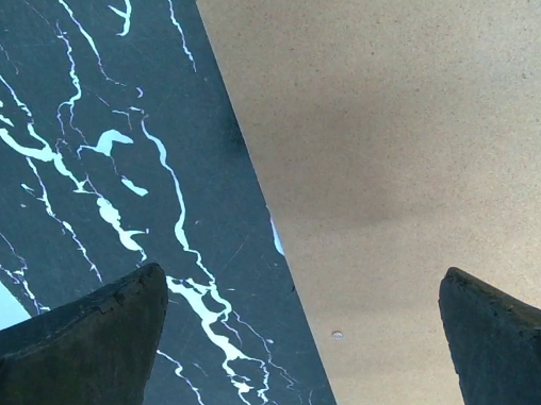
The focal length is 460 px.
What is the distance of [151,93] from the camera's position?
0.544 feet

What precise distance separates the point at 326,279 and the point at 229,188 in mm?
57

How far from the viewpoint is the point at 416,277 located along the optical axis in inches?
7.37

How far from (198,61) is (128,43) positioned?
2.4 cm

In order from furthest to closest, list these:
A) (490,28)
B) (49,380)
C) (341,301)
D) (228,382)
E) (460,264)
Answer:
1. (228,382)
2. (341,301)
3. (460,264)
4. (490,28)
5. (49,380)

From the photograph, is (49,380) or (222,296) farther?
(222,296)

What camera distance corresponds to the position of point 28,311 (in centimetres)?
24.6

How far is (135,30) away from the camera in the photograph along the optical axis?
0.508ft

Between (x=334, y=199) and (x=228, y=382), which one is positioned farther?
(x=228, y=382)

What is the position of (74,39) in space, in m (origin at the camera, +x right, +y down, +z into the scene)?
(-0.065, -0.054, 0.160)

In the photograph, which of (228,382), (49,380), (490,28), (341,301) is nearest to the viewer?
(49,380)

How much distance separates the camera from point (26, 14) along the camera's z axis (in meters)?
0.16

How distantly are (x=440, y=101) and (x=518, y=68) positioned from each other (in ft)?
0.08

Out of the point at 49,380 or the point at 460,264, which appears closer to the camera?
the point at 49,380

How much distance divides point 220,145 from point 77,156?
0.06 meters

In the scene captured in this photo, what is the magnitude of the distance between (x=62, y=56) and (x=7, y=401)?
0.13 meters

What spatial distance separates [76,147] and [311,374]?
0.516ft

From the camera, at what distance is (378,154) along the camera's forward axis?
0.16 meters

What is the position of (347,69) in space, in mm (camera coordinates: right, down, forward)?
(25, -42, 146)

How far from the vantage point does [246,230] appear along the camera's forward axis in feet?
0.63

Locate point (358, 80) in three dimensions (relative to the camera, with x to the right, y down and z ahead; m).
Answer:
(0.028, -0.039, 0.147)

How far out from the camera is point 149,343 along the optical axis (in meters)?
0.13

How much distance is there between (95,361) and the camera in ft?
0.33
